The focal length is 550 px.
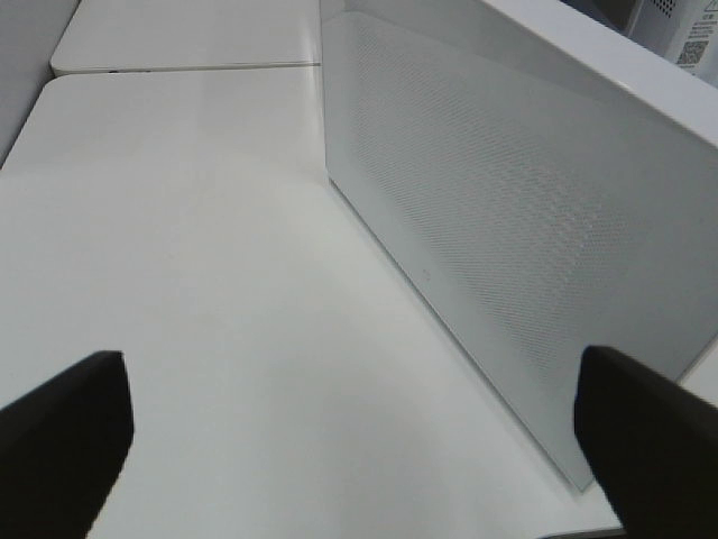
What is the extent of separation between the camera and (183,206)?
0.51 metres

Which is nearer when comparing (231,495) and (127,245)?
(231,495)

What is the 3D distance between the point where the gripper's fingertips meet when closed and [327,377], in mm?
275

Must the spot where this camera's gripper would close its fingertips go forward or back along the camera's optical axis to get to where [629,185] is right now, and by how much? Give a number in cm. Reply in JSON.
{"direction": "forward", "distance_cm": 9.7}

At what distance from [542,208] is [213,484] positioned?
25.2 centimetres

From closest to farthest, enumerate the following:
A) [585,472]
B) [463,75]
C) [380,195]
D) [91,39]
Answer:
1. [463,75]
2. [585,472]
3. [380,195]
4. [91,39]

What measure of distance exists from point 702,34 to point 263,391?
44.4cm

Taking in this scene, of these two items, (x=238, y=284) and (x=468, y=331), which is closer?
(x=468, y=331)

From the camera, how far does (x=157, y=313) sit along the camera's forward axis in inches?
16.84

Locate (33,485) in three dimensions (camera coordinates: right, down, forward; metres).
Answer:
(-0.050, 0.037, 0.086)

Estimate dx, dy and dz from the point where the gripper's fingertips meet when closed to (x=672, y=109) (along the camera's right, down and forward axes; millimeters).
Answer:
(110, -79, 74)

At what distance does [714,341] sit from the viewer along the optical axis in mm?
208

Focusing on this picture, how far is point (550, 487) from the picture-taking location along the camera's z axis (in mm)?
337

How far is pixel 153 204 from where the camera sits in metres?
0.51

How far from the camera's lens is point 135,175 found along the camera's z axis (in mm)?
537

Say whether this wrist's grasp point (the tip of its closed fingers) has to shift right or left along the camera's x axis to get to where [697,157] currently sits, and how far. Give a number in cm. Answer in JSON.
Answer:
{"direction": "right", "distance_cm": 11.5}

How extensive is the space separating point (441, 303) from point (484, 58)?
193mm

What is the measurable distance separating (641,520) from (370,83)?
1.076 feet

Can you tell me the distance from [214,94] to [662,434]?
0.61 meters

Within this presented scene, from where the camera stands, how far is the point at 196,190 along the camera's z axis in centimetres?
52.2

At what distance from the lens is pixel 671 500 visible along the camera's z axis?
0.09m

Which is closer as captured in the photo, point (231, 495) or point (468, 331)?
point (231, 495)

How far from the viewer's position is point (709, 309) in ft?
0.68

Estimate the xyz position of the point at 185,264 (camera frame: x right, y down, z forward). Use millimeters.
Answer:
(-142, 16, 460)

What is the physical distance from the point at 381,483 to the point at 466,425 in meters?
0.07

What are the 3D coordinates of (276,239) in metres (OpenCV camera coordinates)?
(-0.069, -0.005, 0.478)

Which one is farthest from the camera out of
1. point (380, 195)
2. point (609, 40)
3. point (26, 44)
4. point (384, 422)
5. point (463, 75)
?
point (26, 44)
